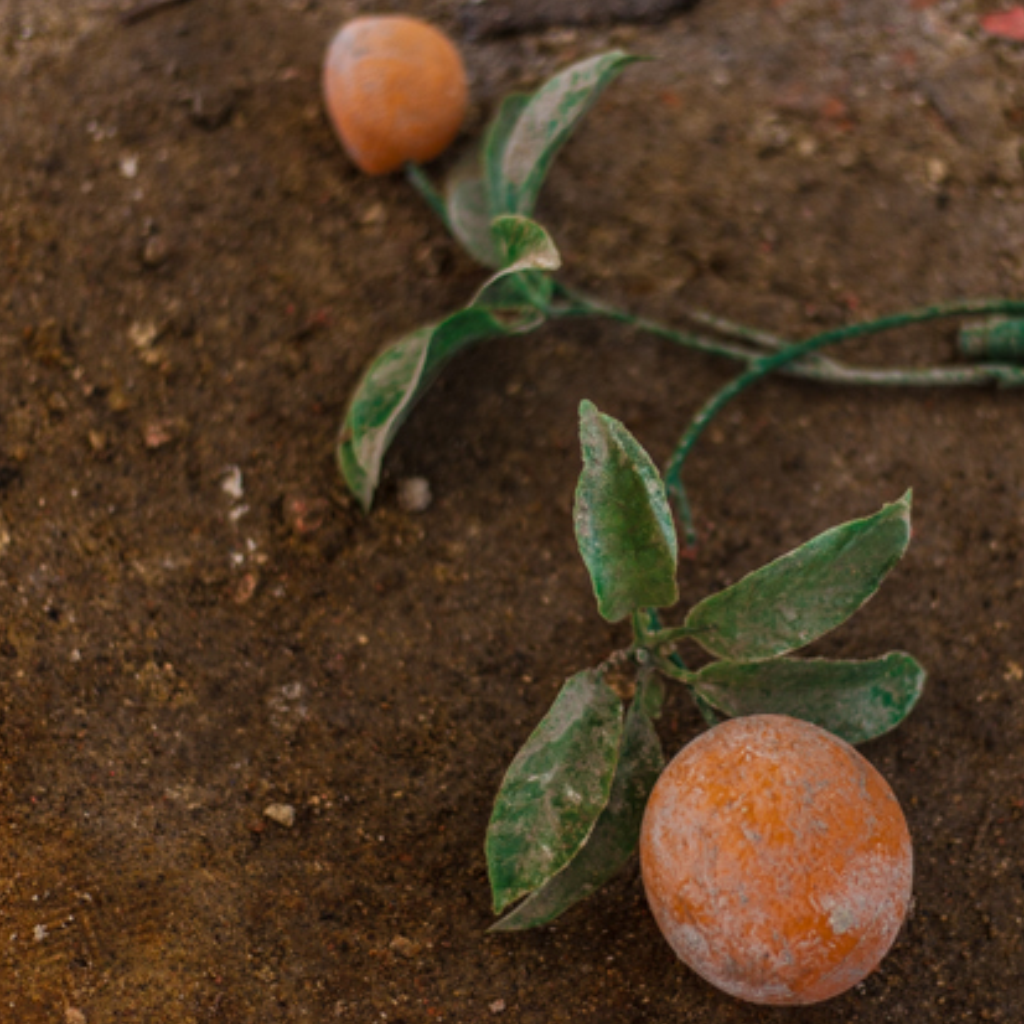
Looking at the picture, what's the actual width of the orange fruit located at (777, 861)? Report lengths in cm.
3.6 cm.

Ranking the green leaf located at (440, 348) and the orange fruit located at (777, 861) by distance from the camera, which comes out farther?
The green leaf.

